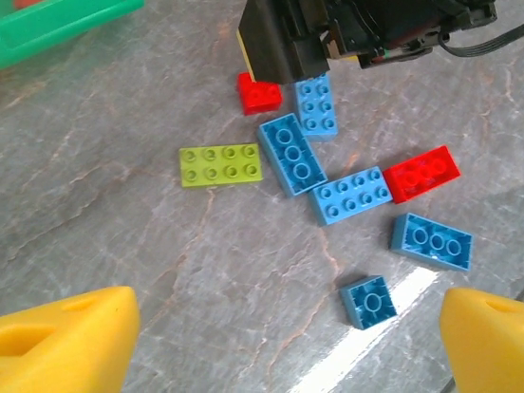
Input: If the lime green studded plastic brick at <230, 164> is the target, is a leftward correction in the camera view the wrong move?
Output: no
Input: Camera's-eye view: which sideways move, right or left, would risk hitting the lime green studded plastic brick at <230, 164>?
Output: left
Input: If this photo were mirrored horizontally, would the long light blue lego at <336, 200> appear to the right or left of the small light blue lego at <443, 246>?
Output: right
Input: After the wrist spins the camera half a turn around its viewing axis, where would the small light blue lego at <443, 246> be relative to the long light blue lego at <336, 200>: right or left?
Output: left
